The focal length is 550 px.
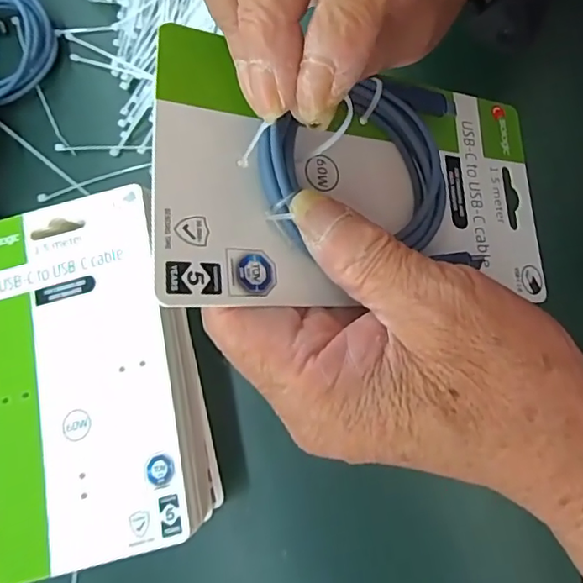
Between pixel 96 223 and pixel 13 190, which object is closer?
pixel 96 223

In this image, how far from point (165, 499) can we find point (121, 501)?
22mm

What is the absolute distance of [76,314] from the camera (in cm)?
31.8

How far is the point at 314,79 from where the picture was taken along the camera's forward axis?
0.142 m

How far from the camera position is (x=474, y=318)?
0.155 m

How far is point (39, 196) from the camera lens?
368mm

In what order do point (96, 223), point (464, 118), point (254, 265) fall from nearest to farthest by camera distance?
point (254, 265), point (464, 118), point (96, 223)

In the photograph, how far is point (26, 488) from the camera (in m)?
0.314

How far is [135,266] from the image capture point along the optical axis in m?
0.310

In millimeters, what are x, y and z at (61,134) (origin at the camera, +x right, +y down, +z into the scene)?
(-149, -107, 370)

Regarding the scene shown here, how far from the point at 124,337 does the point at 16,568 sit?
112 mm

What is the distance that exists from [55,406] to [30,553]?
6.5 centimetres

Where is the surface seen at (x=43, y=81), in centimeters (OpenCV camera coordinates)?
(-16.8, -14.7, 37.7)

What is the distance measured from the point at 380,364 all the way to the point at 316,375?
0.019 meters

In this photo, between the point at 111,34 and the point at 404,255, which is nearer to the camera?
the point at 404,255

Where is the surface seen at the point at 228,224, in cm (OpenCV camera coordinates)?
(-2.0, -2.4, 18.3)

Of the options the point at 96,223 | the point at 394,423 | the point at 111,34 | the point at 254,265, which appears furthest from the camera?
the point at 111,34

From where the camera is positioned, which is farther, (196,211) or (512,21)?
(512,21)

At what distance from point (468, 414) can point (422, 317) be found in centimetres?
2.9

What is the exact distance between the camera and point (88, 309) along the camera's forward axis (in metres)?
0.316

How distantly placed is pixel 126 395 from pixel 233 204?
0.515 feet

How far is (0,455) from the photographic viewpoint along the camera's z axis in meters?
0.318

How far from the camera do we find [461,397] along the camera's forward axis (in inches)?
6.16
